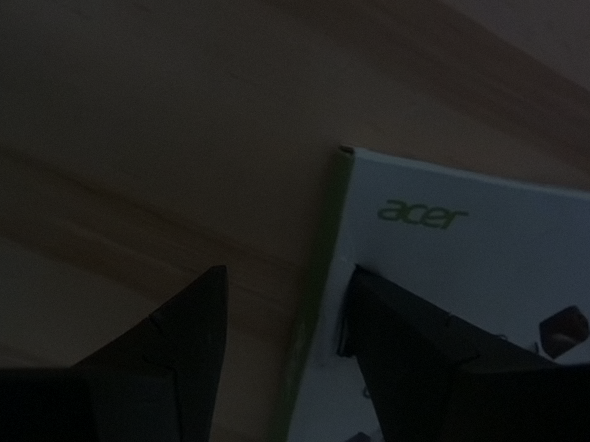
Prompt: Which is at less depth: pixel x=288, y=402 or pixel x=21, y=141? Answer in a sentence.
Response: Pretty sure it's pixel x=21, y=141.

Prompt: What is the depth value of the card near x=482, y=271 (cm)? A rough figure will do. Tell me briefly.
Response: 11 cm from the camera.

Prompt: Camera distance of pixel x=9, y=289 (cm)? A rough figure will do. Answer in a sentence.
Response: I'd say 10 cm.

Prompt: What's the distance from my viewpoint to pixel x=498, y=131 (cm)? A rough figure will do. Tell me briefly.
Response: 10 cm or so.

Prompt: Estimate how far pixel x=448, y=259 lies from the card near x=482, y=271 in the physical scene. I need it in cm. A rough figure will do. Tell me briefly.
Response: Roughly 1 cm in a straight line.

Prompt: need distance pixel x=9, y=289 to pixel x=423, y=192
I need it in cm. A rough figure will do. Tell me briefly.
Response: 11 cm or so.

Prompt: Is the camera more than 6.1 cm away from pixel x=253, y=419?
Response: yes

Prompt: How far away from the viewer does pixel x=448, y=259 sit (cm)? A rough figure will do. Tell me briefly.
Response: About 11 cm from the camera.

